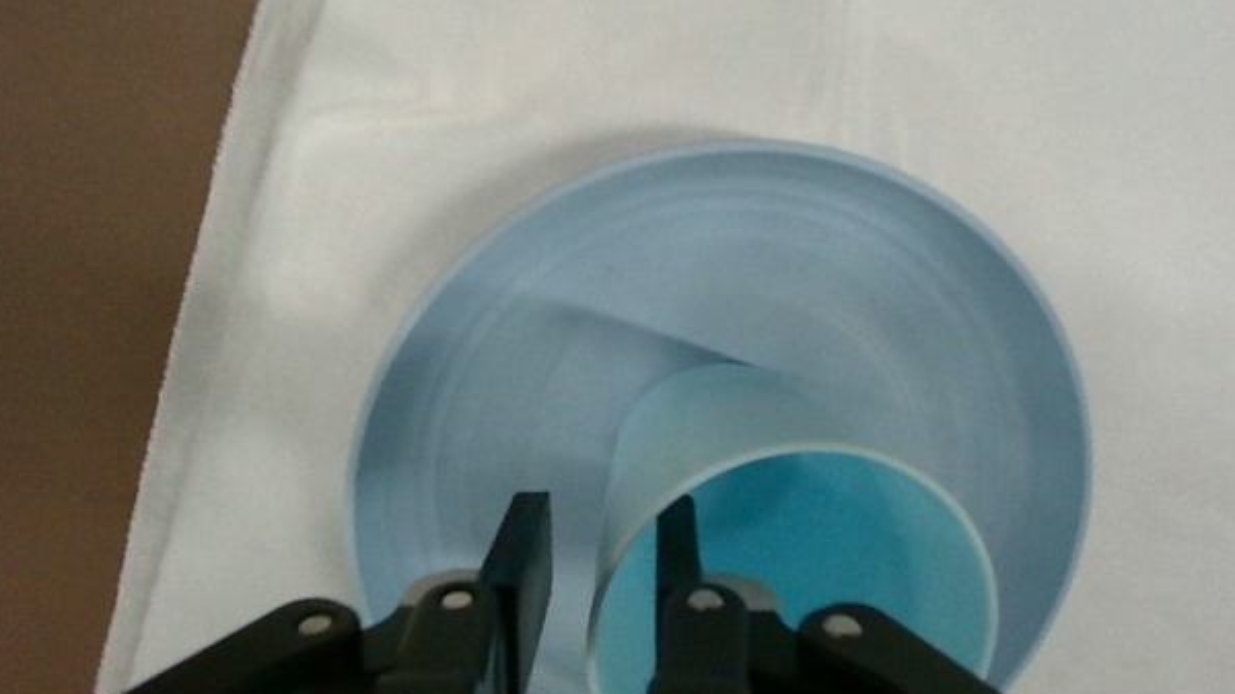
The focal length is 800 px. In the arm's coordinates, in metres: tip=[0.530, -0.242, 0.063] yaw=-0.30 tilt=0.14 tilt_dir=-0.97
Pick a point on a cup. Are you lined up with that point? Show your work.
Cup: at (849, 561)
Where the gripper would land: (600, 572)
Error right in the image ≈ 0.061 m
Error up in the image ≈ -0.015 m
Image right, in the arm's axes = (cos(yaw), sin(yaw)) = (cos(-0.30), sin(-0.30)) = (0.955, -0.296)
Image up, in the arm's axes = (-sin(yaw), cos(yaw)) = (0.296, 0.955)
Move = error right · image right + error up · image up = 0.061 · (0.955, -0.296) + (-0.015) · (0.296, 0.955) = (0.054, -0.032) m
New position = tip + move = (0.530, -0.242) + (0.054, -0.032) = (0.584, -0.274) m
Length of the move = √(0.054² + (-0.032)²) = 0.063 m
Lined up (within 0.02 m)? 0.063 ≥ 0.02, so no
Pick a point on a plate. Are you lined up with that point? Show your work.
Plate: at (809, 262)
Where the gripper would land: (600, 572)
Error right in the image ≈ 0.061 m
Error up in the image ≈ 0.052 m
Image right, in the arm's axes = (cos(yaw), sin(yaw)) = (cos(-0.30), sin(-0.30)) = (0.955, -0.296)
Image up, in the arm's axes = (-sin(yaw), cos(yaw)) = (0.296, 0.955)
Move = error right · image right + error up · image up = 0.061 · (0.955, -0.296) + 0.052 · (0.296, 0.955) = (0.074, 0.032) m
New position = tip + move = (0.530, -0.242) + (0.074, 0.032) = (0.604, -0.210) m
Length of the move = √(0.074² + 0.032²) = 0.081 m
Lined up (within 0.02 m)? 0.081 ≥ 0.02, so no
